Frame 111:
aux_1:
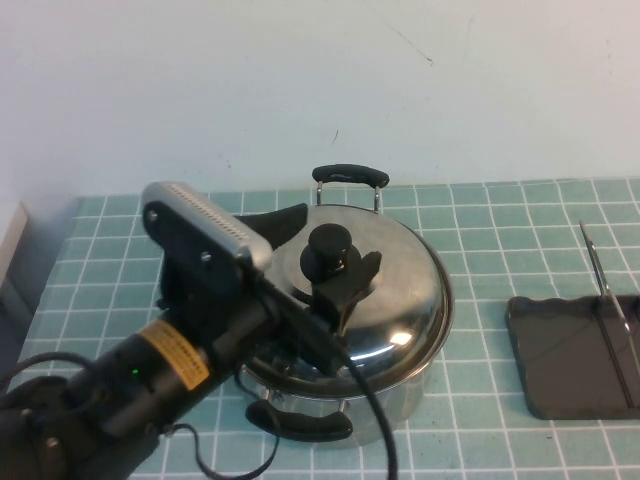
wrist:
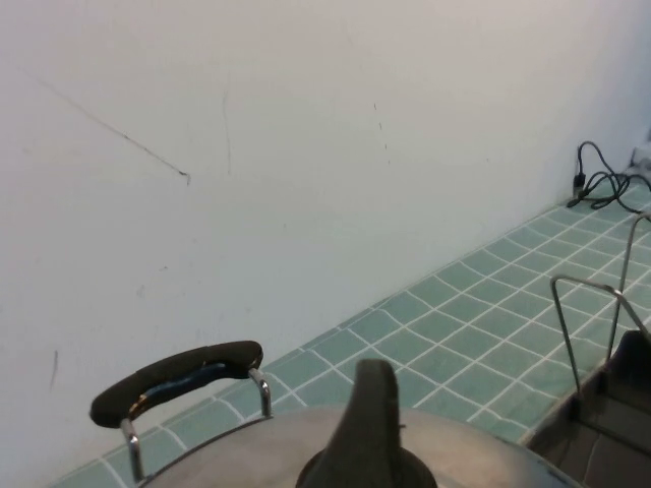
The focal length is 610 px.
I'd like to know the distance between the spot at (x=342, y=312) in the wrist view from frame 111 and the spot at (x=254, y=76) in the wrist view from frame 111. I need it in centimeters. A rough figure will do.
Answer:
26 cm.
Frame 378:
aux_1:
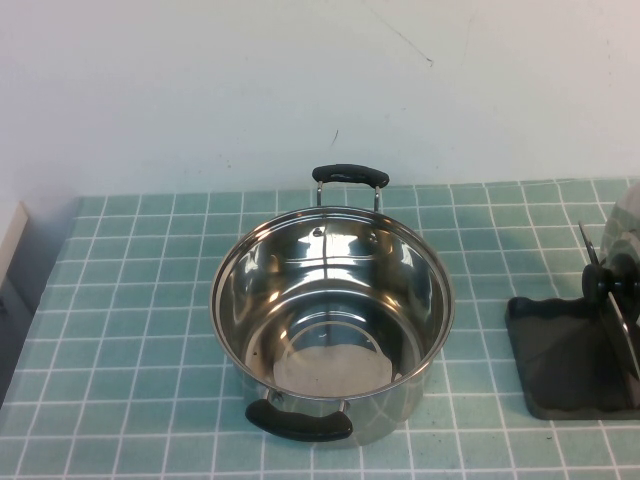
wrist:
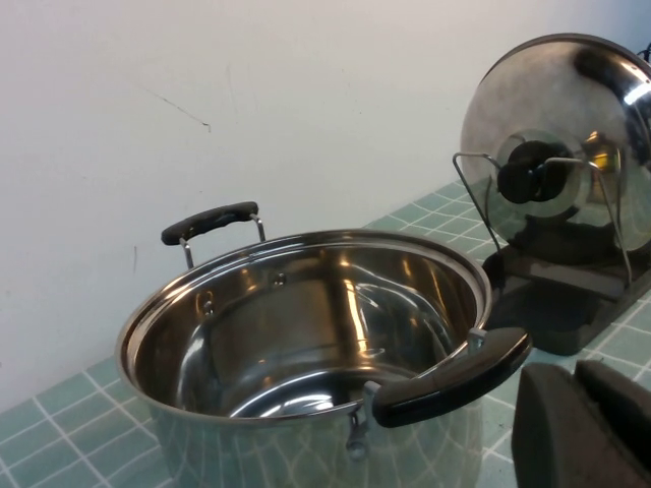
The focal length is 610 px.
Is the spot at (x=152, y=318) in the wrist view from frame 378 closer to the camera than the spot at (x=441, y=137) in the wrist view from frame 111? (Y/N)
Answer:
Y.
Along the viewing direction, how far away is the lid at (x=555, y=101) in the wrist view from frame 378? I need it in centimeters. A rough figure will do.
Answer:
52 cm.
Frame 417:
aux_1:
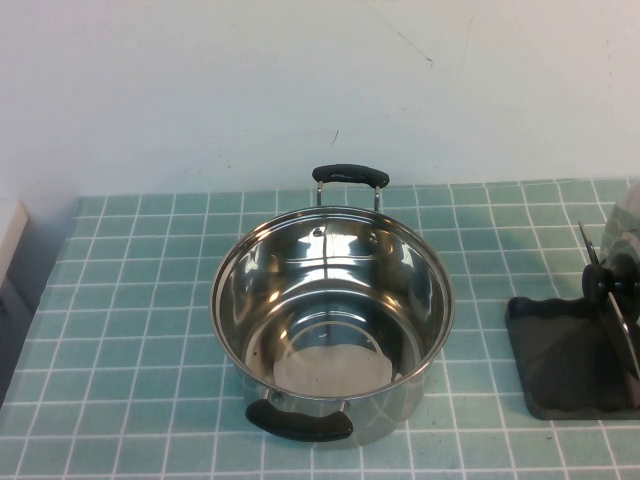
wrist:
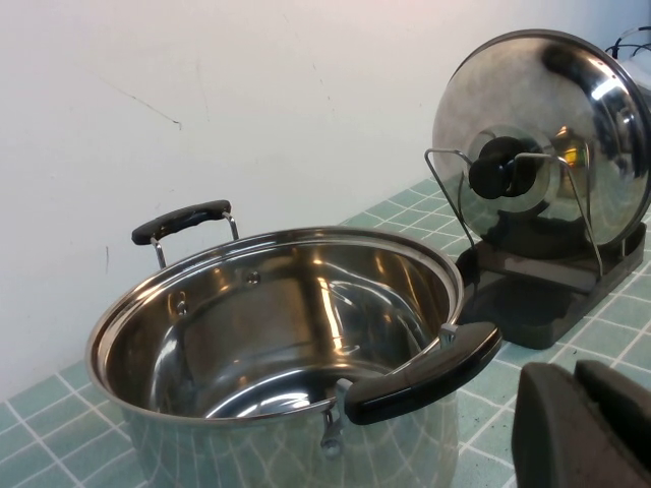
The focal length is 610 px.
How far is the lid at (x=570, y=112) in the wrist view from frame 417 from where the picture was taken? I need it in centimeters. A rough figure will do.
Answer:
51 cm.
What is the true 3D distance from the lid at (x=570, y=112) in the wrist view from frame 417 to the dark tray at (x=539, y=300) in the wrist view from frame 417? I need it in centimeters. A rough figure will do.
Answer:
18 cm.
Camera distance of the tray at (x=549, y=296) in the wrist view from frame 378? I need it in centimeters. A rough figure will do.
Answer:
60 cm.
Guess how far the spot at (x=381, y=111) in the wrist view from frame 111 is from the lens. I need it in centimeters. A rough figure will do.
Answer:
56 cm.
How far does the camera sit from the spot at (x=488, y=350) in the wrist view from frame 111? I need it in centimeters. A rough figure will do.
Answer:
61 cm.
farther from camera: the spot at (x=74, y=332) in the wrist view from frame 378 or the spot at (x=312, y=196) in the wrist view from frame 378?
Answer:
The spot at (x=312, y=196) in the wrist view from frame 378.
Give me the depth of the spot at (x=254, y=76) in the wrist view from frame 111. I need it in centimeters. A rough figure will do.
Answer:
46 cm.
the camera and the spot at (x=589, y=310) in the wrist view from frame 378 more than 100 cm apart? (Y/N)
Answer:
N.
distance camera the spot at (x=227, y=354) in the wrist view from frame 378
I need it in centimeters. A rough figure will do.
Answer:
48 cm.
